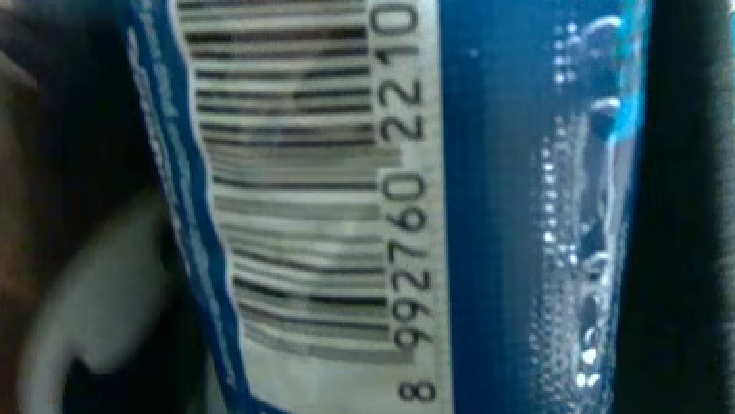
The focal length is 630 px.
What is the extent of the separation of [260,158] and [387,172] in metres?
0.01

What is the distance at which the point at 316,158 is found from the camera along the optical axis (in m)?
0.05

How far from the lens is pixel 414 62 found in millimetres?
46

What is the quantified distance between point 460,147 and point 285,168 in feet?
0.04

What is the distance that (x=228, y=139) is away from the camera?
51mm

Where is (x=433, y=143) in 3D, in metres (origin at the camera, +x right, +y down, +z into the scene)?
(0.005, -0.005, 0.047)

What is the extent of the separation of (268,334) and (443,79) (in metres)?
0.03

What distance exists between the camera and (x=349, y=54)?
0.151ft

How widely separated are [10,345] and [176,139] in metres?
0.03

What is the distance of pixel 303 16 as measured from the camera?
0.150 feet

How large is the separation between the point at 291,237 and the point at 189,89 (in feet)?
0.05

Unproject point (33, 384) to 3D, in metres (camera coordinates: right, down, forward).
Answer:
(-0.037, 0.020, 0.070)

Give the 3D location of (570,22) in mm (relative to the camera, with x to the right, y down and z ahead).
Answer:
(15, -14, 46)

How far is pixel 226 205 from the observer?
0.05 meters

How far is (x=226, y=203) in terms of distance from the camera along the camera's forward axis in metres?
0.05

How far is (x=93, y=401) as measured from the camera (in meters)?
0.07

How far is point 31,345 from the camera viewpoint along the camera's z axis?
0.07 metres
